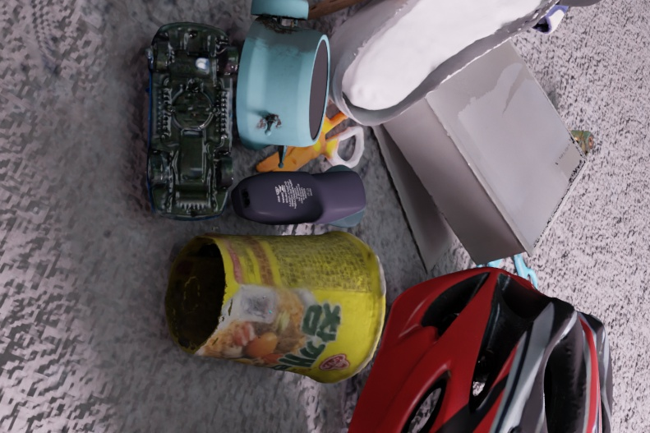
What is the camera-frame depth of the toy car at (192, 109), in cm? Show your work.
Opposite edges: (192, 22), (192, 220)
True size across the line of sight ~ 12.0 cm
Apparent size = 220 - 22 = 198 px
Focal length ~ 750 px
Depth = focal length * true size / apparent size = 750 * 12.0 / 198 = 45.5 cm
